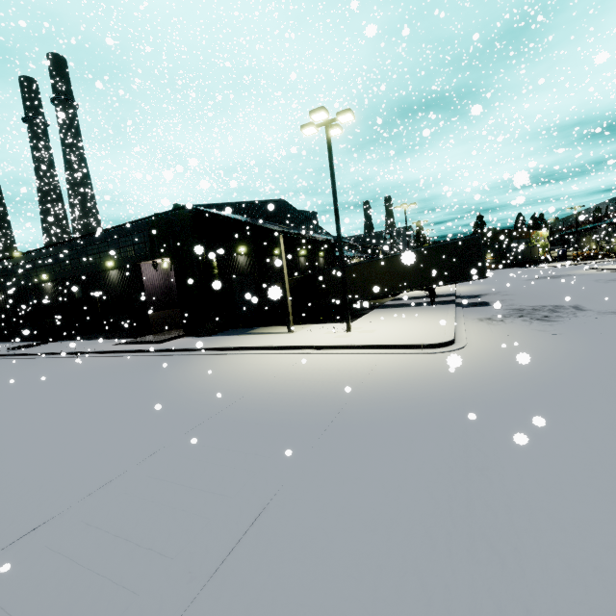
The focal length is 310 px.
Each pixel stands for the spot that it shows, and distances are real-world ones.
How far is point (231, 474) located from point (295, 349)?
8303mm

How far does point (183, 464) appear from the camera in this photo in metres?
5.57

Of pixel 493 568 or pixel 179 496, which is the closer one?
pixel 493 568

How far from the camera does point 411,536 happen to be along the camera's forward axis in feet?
11.5

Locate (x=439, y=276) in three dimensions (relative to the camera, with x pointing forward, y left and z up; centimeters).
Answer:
(2048, -874, 208)

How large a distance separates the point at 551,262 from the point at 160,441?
81.3 metres

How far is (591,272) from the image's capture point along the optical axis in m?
34.5

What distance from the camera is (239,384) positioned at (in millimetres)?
9742

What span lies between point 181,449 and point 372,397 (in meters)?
4.38

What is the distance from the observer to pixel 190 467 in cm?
545

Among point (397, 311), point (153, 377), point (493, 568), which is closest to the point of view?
point (493, 568)

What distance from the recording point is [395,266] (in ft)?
70.9

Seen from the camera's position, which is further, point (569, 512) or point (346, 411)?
point (346, 411)

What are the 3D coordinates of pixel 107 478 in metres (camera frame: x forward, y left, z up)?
(5.38, 3.51, -2.99)

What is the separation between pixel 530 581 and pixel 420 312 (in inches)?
653

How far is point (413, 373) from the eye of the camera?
8.84m

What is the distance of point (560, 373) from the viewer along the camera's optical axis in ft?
25.0

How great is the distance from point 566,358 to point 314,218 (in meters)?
30.6

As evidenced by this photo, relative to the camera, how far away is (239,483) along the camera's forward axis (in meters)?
4.83

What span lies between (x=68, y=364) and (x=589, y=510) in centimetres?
2082

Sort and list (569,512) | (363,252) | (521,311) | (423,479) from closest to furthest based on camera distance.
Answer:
(569,512)
(423,479)
(521,311)
(363,252)

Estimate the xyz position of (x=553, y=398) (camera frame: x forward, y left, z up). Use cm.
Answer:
(639, -511, -189)

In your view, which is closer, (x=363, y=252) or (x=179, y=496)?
(x=179, y=496)
